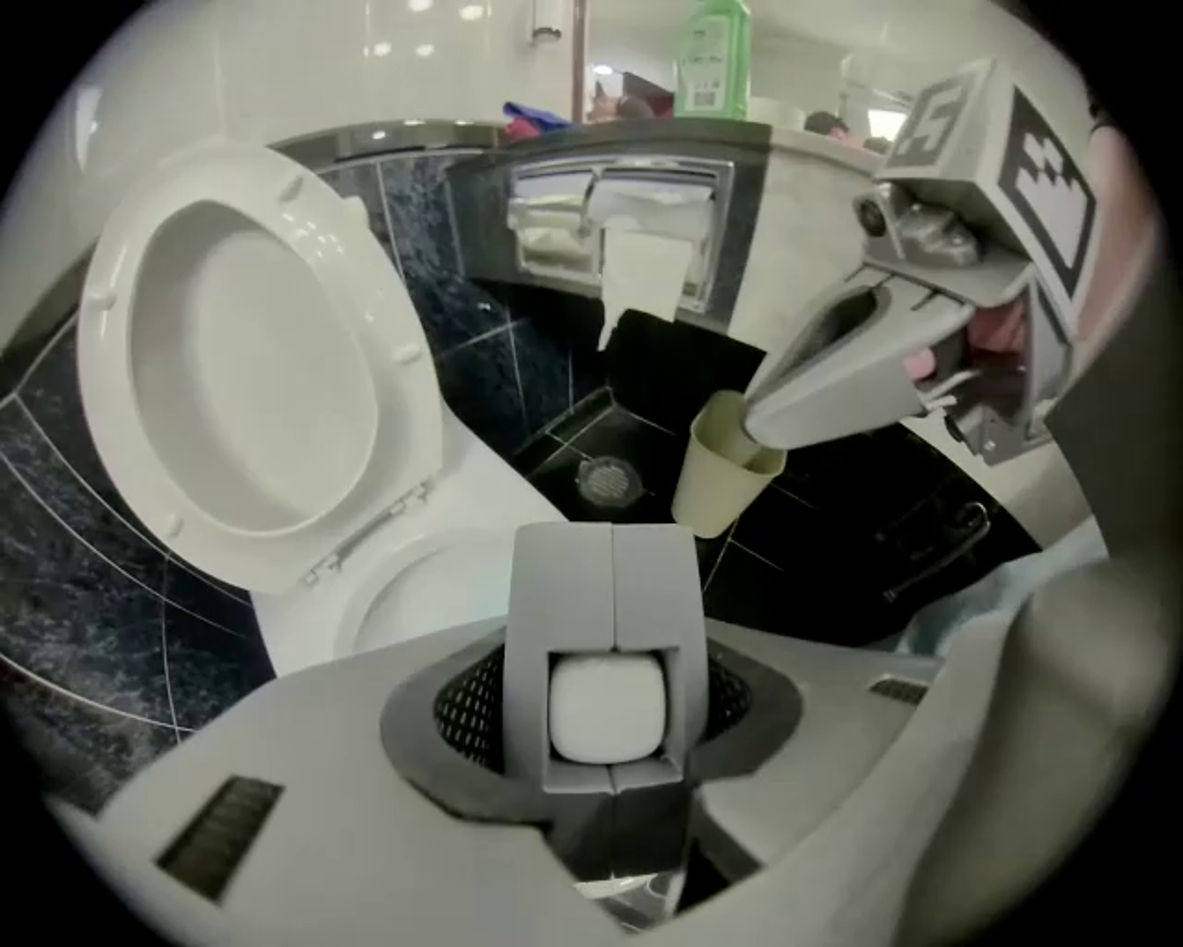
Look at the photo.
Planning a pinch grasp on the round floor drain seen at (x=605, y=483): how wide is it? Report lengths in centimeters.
20 cm

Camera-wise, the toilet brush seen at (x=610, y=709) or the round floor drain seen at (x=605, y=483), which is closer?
the toilet brush

